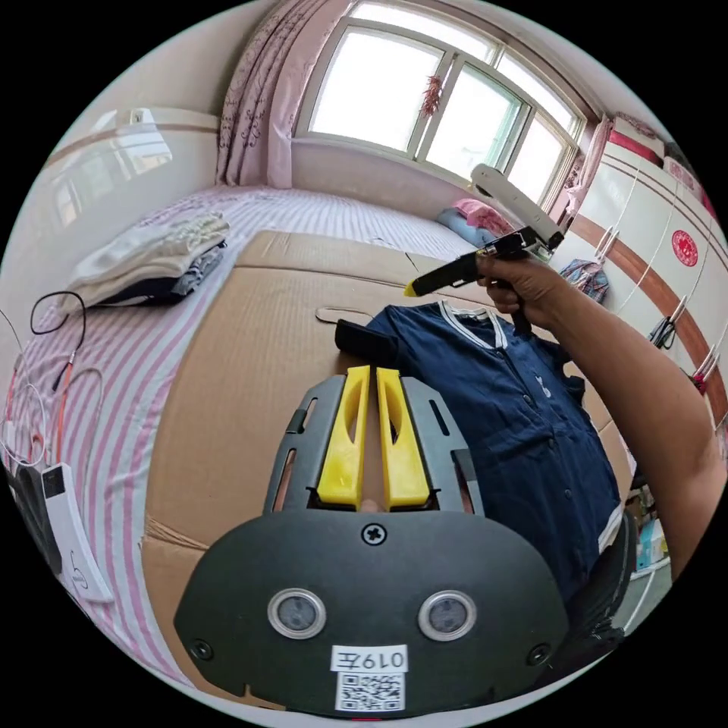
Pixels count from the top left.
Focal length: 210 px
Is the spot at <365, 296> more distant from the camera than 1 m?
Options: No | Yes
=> No
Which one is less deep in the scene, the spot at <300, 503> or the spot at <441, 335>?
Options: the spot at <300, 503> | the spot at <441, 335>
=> the spot at <300, 503>
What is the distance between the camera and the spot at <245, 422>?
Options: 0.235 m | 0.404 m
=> 0.235 m
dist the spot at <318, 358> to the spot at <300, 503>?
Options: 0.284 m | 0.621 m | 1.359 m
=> 0.284 m
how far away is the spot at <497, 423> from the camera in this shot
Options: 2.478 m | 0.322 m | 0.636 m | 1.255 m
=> 0.322 m
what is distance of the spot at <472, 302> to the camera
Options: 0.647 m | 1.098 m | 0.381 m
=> 0.647 m
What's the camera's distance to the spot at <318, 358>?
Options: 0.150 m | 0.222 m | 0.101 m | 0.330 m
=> 0.330 m
